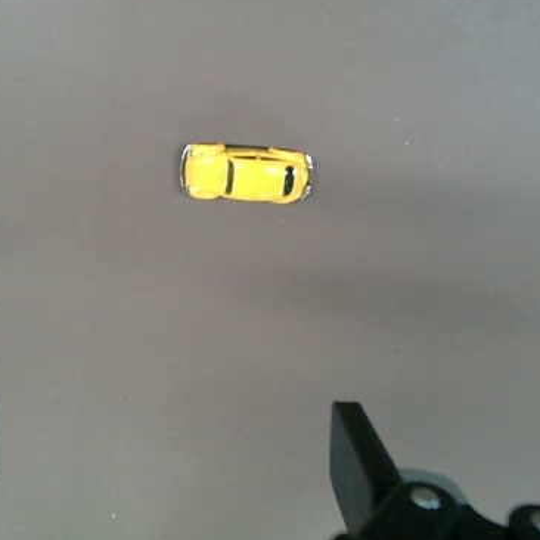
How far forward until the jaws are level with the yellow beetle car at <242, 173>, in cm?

31.2

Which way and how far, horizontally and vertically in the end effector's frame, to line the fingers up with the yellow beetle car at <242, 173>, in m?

0.044 to the right, then 0.051 up

